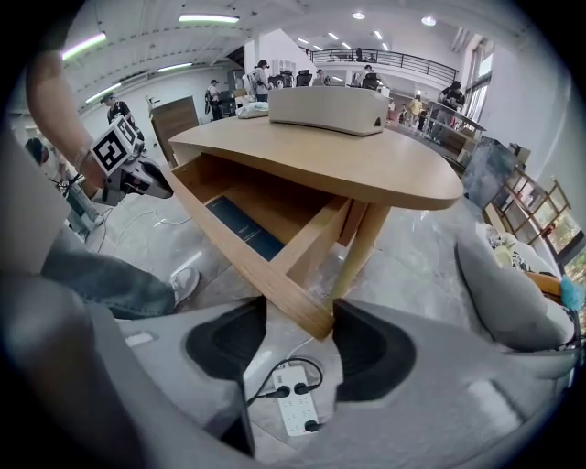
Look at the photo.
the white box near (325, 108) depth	8 inches
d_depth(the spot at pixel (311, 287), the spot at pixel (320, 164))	14 inches
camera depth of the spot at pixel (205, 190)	9 inches
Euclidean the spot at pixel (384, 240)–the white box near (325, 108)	25 inches
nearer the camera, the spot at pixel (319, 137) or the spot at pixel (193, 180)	the spot at pixel (319, 137)
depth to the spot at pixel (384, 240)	25 inches
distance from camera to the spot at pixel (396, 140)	10 inches
